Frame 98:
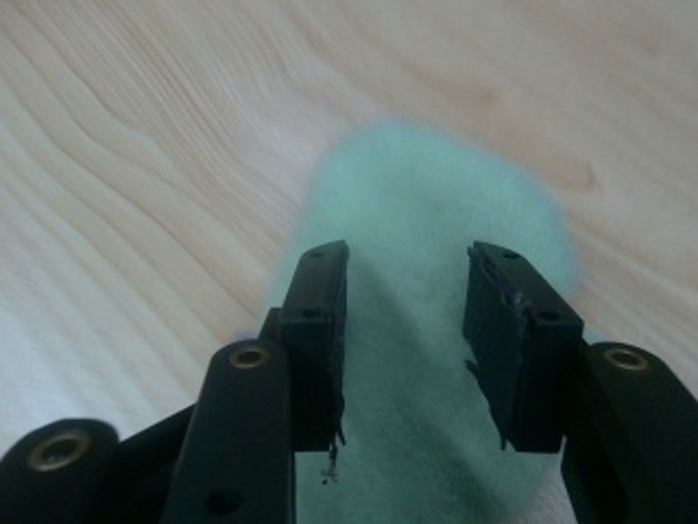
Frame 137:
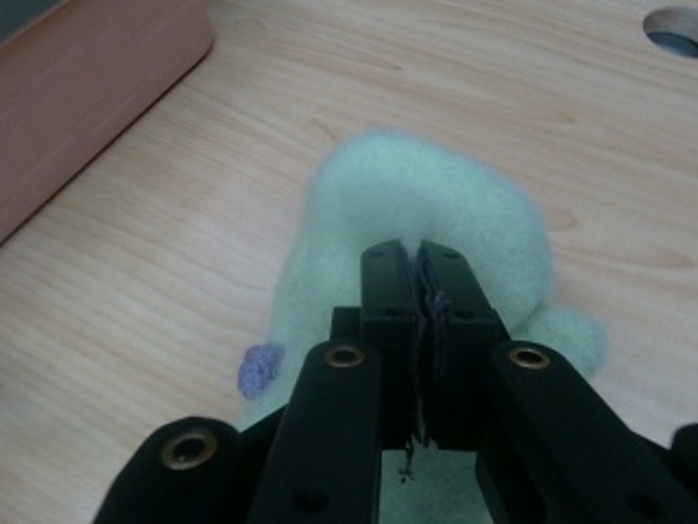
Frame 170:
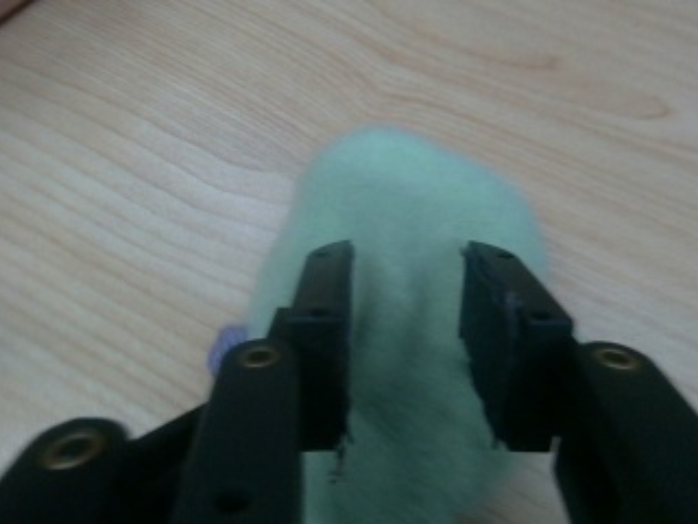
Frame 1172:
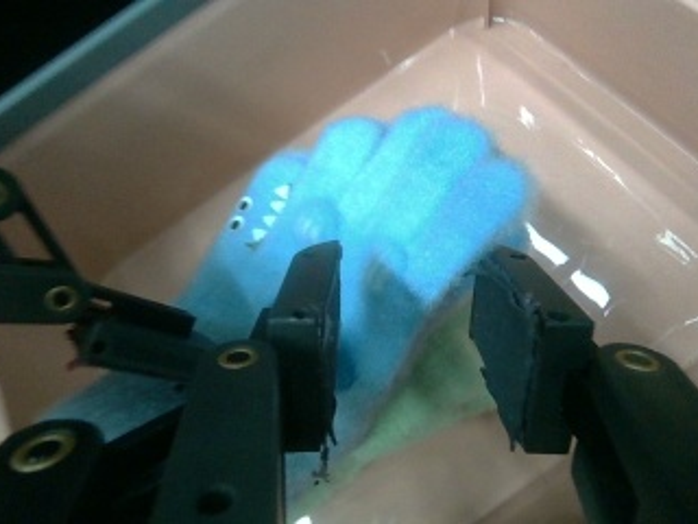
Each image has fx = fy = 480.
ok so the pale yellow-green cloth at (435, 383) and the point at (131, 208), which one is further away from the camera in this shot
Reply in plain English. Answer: Between the point at (131, 208) and the pale yellow-green cloth at (435, 383), the one that lies farther from the camera is the point at (131, 208).
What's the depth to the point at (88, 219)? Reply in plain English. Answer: The distance between the lens and the point at (88, 219) is 200 millimetres.
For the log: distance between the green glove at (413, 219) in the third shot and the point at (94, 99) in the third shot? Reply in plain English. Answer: distance from the green glove at (413, 219) in the third shot to the point at (94, 99) in the third shot is roughly 122 millimetres
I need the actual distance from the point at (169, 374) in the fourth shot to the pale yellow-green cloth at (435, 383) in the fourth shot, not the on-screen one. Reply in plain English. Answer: Measured point to point, the point at (169, 374) in the fourth shot and the pale yellow-green cloth at (435, 383) in the fourth shot are 79 millimetres apart.
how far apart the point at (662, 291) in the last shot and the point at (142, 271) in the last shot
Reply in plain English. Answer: The distance of the point at (662, 291) in the last shot from the point at (142, 271) in the last shot is about 215 millimetres.
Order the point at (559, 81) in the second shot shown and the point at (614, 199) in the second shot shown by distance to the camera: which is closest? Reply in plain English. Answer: Looking at the point at (559, 81) in the second shot shown and the point at (614, 199) in the second shot shown, the camera sits closer to the point at (614, 199) in the second shot shown.
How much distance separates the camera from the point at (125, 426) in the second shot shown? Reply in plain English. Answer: The z-distance from the camera to the point at (125, 426) in the second shot shown is 177 millimetres.
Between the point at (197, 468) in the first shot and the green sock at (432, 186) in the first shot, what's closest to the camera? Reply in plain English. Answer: Between the point at (197, 468) in the first shot and the green sock at (432, 186) in the first shot, the one closer to the camera is the point at (197, 468) in the first shot.
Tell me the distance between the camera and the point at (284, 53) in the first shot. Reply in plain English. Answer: The estimated depth of the point at (284, 53) in the first shot from the camera is 162 millimetres.
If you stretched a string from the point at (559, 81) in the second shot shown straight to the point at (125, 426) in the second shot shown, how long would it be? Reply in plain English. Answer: Straight-line distance, the point at (559, 81) in the second shot shown to the point at (125, 426) in the second shot shown: 269 millimetres.
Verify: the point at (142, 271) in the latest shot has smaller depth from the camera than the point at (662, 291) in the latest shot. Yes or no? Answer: No
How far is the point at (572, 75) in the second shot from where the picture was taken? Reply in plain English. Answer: The distance between the lens and the point at (572, 75) in the second shot is 261 millimetres.
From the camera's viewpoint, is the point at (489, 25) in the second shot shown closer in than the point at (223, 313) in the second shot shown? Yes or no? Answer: No
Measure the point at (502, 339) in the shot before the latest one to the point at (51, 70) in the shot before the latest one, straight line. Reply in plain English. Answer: From the point at (502, 339) in the shot before the latest one to the point at (51, 70) in the shot before the latest one it is 176 millimetres.
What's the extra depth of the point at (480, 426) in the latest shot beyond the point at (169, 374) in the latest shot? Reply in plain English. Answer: The additional distance from the camera to the point at (480, 426) in the latest shot, beyond the point at (169, 374) in the latest shot, is 75 millimetres.
